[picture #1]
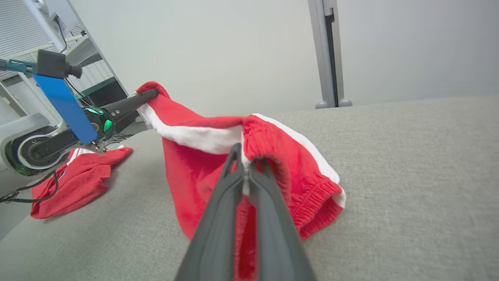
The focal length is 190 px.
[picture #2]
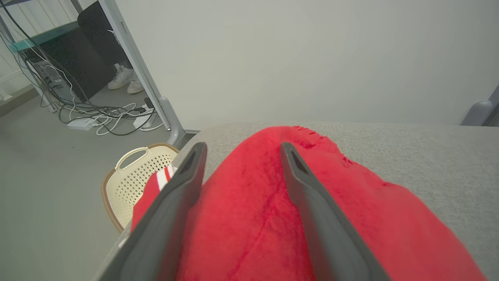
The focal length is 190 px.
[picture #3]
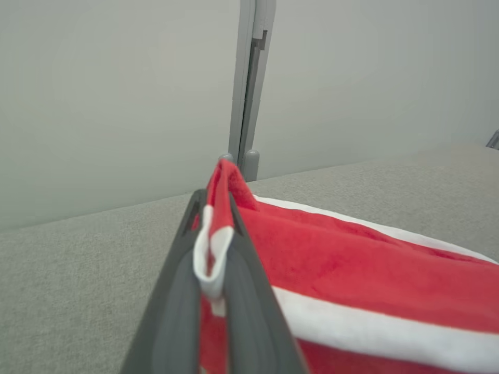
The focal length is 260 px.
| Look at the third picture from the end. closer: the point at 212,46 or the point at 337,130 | The point at 337,130. |
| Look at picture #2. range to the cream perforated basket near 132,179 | 65 cm. |
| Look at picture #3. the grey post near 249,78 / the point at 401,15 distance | 36 cm. |
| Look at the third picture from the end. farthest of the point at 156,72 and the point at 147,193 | The point at 156,72. |
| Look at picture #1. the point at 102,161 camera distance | 39 cm. |
